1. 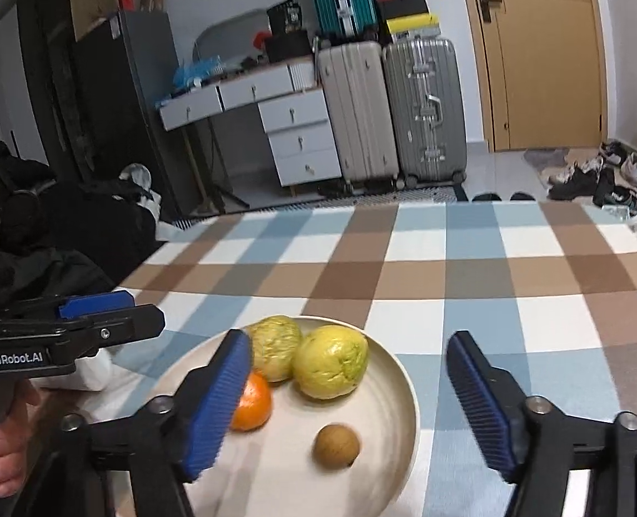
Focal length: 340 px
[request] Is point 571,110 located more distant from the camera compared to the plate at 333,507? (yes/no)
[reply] yes
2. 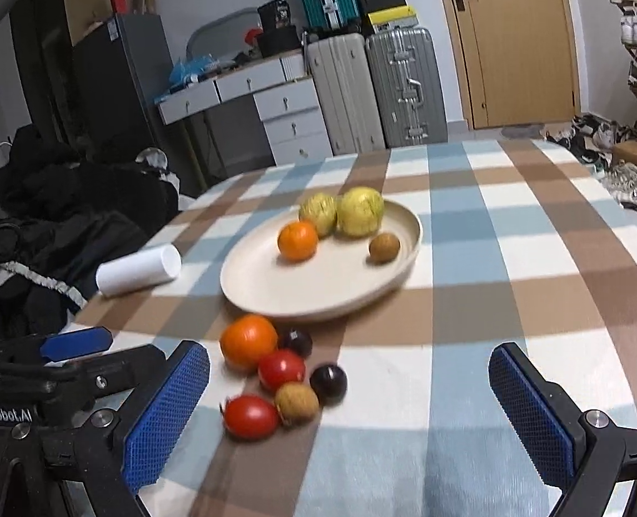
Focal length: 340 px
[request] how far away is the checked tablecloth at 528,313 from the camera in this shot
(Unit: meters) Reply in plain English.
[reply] Close to 0.21 m.
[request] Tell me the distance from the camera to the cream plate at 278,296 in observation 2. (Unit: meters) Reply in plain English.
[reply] Close to 0.31 m.
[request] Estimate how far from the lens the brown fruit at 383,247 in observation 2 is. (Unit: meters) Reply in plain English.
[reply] I'd say 0.30 m.
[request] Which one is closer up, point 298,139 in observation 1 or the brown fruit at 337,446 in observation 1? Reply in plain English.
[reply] Going with the brown fruit at 337,446 in observation 1.
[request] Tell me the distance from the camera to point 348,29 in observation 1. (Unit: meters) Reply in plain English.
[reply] It's roughly 1.37 m from the lens.
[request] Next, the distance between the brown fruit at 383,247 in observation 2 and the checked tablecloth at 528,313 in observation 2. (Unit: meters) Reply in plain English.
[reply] About 0.14 m, straight-line.
